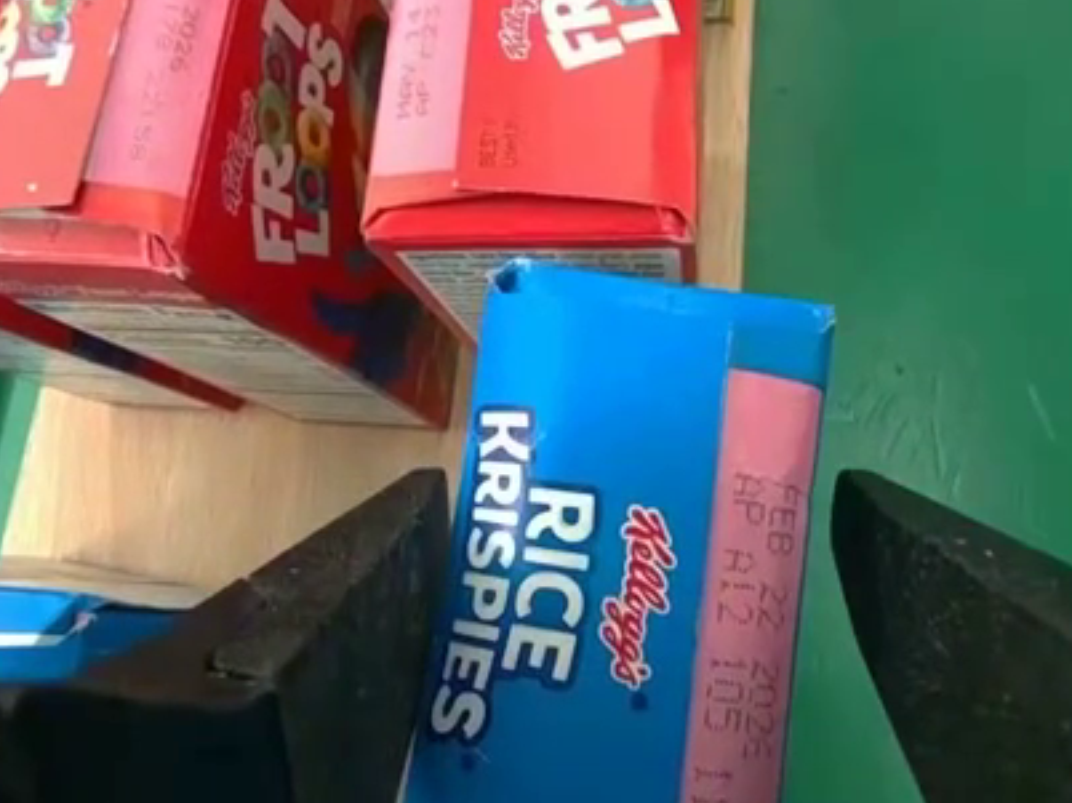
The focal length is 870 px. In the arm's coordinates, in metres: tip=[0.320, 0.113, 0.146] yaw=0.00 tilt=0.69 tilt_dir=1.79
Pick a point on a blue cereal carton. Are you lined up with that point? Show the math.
Blue cereal carton: at (614, 644)
Going straight down, the gripper lands at: (644, 506)
Offset right in the picture: about -0.001 m
Offset up in the picture: about -0.017 m
Picture right, in the arm's axes = (cos(yaw), sin(yaw)) = (cos(0.00), sin(0.00)) = (1.000, 0.000)
Picture up, in the arm's axes = (-sin(yaw), cos(yaw)) = (0.000, 1.000)
Move = offset right * picture right + offset up * picture up = -0.001 * (1.000, 0.000) + (-0.017) * (0.000, 1.000) = (-0.001, -0.017) m
Target = tip + move = (0.320, 0.113) + (-0.001, -0.017) = (0.319, 0.096) m
Length of the move = sqrt((-0.001)^2 + (-0.017)^2) = 0.017 m
Lined up (within 0.02 m)? 0.017 < 0.02, so yes
